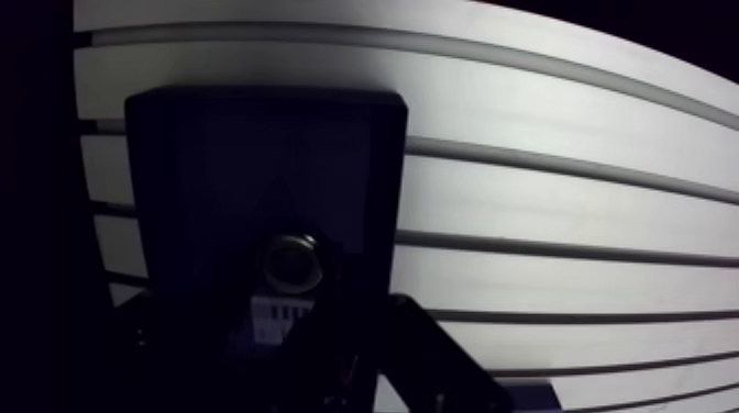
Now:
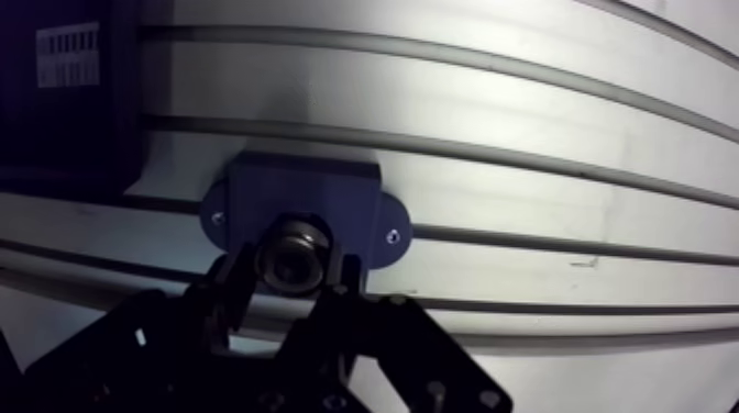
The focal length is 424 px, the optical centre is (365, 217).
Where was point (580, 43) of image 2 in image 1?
[693, 293]
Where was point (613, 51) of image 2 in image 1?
[711, 291]
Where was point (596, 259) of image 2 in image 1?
[666, 405]
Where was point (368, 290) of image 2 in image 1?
out of view
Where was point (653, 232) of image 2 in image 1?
[705, 382]
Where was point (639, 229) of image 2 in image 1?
[697, 383]
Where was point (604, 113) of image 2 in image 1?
[694, 329]
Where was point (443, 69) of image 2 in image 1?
[607, 328]
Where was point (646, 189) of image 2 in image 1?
[707, 360]
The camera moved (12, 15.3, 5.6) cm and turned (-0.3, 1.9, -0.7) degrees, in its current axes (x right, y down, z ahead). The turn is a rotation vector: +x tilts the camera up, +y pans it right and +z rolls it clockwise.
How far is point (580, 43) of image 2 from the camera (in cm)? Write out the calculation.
Match in image 1: (693, 293)
Lens distortion: too large to triangulate
Depth by eye ≈ 19.2 cm
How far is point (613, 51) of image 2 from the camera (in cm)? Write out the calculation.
Match in image 1: (711, 291)
Lens distortion: too large to triangulate
Depth by eye ≈ 19.3 cm
